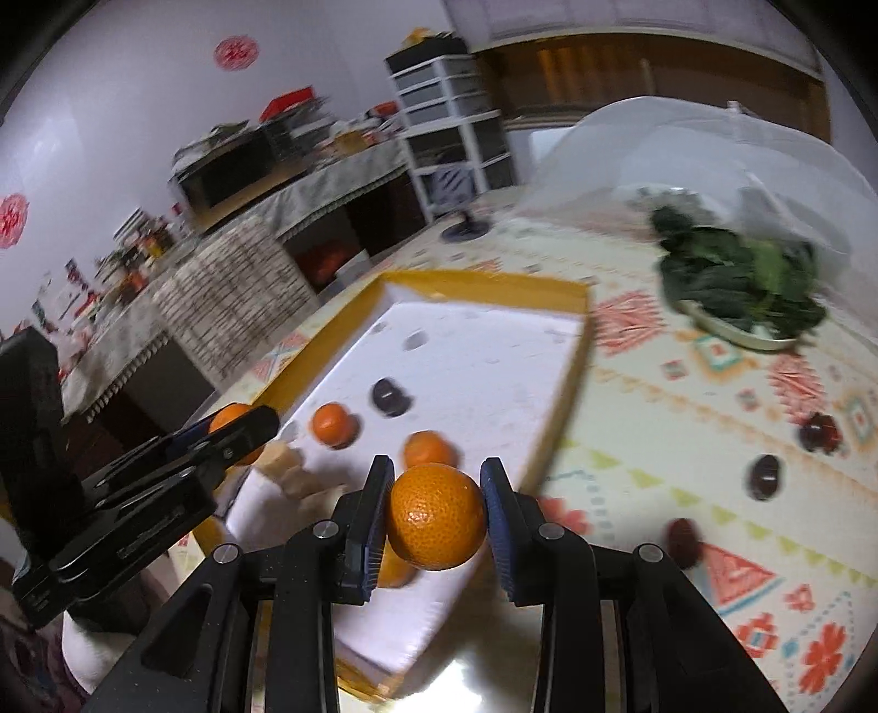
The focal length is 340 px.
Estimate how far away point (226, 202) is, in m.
0.945
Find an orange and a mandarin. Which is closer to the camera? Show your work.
Orange: at (437, 506), depth ≈ 9.2 cm
Mandarin: at (425, 446), depth ≈ 20.3 cm
Comparison: 9.2 < 20.3
Closer to the camera: orange
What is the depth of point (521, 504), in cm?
8.9
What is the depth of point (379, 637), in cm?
14.9
